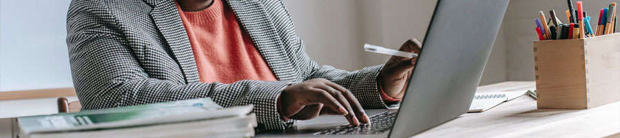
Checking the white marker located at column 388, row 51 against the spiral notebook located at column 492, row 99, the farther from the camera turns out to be the spiral notebook.
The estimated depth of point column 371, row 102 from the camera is 256 cm.
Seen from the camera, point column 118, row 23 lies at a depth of 251 cm.
